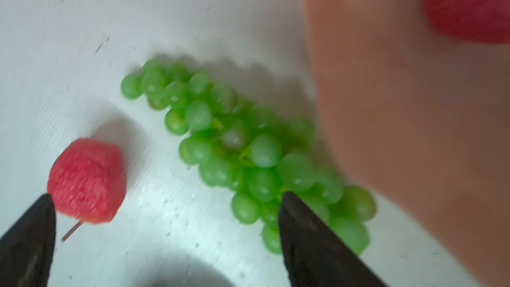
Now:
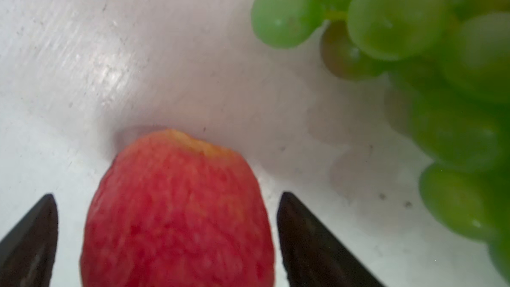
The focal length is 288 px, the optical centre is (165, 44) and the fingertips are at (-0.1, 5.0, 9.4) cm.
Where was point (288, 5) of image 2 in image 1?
[132, 83]
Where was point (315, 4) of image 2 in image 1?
[137, 82]
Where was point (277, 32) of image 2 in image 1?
[129, 93]
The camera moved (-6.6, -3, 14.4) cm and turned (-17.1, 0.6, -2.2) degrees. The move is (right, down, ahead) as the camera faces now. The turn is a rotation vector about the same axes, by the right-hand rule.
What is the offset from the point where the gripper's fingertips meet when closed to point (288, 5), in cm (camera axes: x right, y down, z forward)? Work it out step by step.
Match in image 1: (132, 83)
Lens distortion: small
Corrected for the turn = (132, 83) rotated by (17.1, -0.6, 2.2) degrees = (129, -5)
Parallax in x = 129 - 288 = -159 px
Pixels from centre = 129 - 165 = -36 px
Depth = (focal length * move right - pixels from centre * move ahead) / parallax = (288 * (-6.6) - (-36) * 14.4) / (-159) = (-1900.8 - (-518.4)) / (-159) = -1382.4 / (-159) = 8.7 cm
Right of the camera = (x - centre x) * depth / focal length = (288 - 165) * 8.7 / 288 = 3.7 cm
Down from the camera = (y - centre y) * depth / focal length = (5 - 44) * 8.7 / 288 = -1.2 cm
Offset = (right, down, depth) - fingertips = (3.7, -1.2, 8.7) - (-0.1, 5.0, 9.4) = (3.8, -6.2, -0.7) cm
Between the fingers? no
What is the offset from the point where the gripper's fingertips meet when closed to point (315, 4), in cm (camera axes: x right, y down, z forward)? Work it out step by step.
Match in image 1: (137, 82)
Lens distortion: small
Corrected for the turn = (137, 82) rotated by (17.1, -0.6, 2.2) degrees = (134, -6)
Parallax in x = 134 - 315 = -181 px
Pixels from centre = 134 - 165 = -31 px
Depth = (focal length * move right - pixels from centre * move ahead) / parallax = (288 * (-6.6) - (-31) * 14.4) / (-181) = (-1900.8 - (-446.4)) / (-181) = -1454.4 / (-181) = 8.0 cm
Right of the camera = (x - centre x) * depth / focal length = (315 - 165) * 8.0 / 288 = 4.2 cm
Down from the camera = (y - centre y) * depth / focal length = (4 - 44) * 8.0 / 288 = -1.1 cm
Offset = (right, down, depth) - fingertips = (4.2, -1.1, 8.0) - (-0.1, 5.0, 9.4) = (4.3, -6.1, -1.4) cm
Between the fingers? no
